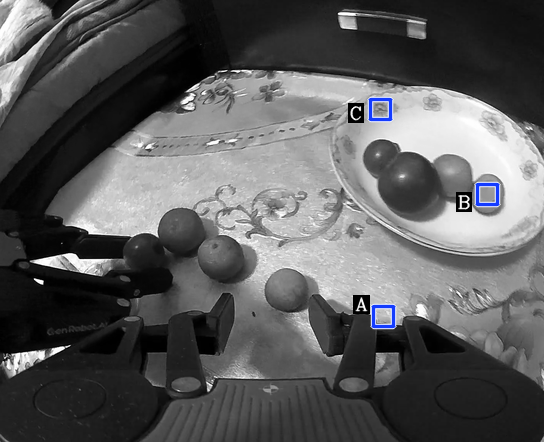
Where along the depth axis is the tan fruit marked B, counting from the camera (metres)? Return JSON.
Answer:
{"value_m": 0.154}
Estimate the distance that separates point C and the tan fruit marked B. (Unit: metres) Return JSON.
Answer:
{"value_m": 0.124}
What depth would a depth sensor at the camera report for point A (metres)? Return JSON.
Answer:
{"value_m": 0.153}
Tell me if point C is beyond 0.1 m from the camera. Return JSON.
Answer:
{"value": true}
